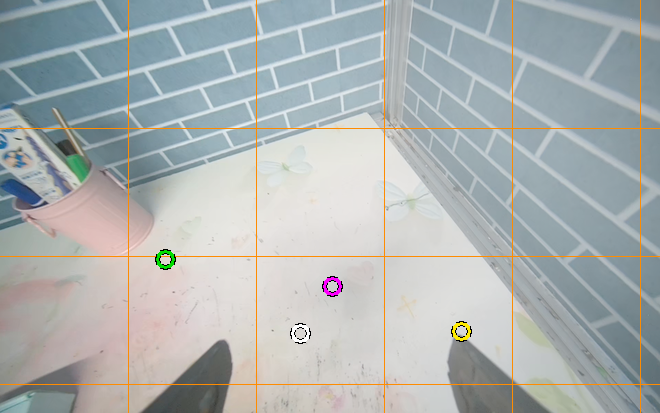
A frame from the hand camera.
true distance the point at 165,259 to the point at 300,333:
250 millimetres
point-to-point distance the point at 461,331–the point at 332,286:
157 millimetres
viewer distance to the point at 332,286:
306 millimetres
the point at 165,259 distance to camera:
371 millimetres
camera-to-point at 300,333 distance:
276 millimetres
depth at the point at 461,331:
253 millimetres
